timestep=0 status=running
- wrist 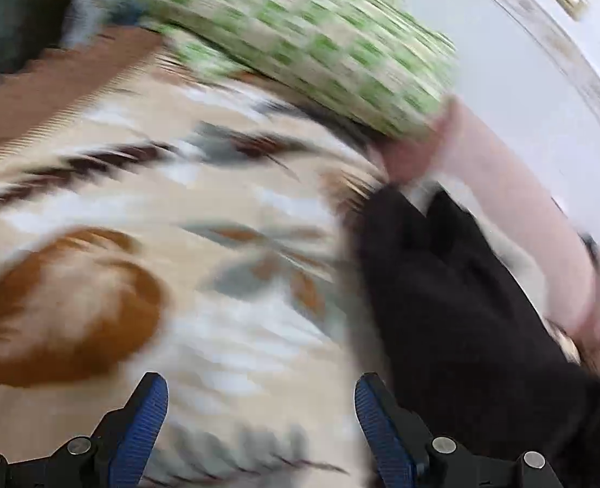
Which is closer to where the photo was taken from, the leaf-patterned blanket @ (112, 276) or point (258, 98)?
I'd say the leaf-patterned blanket @ (112, 276).
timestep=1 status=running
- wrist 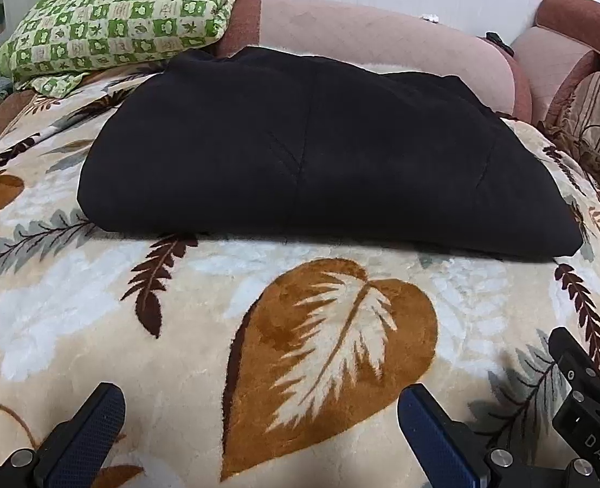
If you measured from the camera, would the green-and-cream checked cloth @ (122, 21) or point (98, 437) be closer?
Pretty sure it's point (98, 437).
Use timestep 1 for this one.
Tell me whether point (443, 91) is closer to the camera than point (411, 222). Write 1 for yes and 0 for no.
0
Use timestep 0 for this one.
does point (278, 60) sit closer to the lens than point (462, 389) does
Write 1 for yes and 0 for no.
0
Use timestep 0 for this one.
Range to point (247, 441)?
Estimated at 17.4 centimeters.
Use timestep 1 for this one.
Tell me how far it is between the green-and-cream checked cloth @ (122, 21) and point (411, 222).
Somewhere around 60.5 centimeters.
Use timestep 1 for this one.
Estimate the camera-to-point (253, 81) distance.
Close to 24.7 centimeters.
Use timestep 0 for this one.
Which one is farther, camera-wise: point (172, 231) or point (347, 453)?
That would be point (172, 231).
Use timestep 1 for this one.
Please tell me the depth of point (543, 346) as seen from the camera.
That's 19.7 centimeters.
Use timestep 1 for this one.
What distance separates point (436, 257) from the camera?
26.1 centimeters from the camera.
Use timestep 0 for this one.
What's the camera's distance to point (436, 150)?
It's 55.2 centimeters away.
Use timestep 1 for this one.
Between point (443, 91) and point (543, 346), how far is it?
25.9 centimeters
